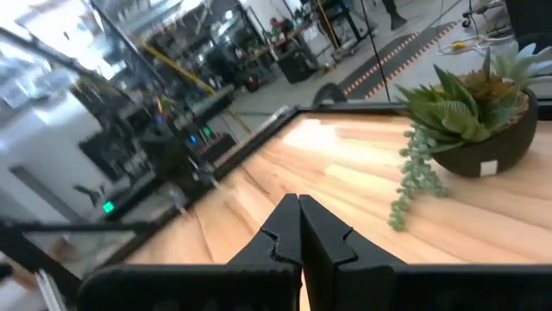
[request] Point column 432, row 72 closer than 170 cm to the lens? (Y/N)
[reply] N
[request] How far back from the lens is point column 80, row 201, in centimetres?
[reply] About 505.9 cm
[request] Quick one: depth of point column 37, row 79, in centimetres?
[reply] About 441.0 cm
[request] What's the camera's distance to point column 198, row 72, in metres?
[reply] About 5.246 m
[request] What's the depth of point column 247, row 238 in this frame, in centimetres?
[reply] About 45.1 cm
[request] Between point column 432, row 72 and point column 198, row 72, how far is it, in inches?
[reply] About 157.6 in
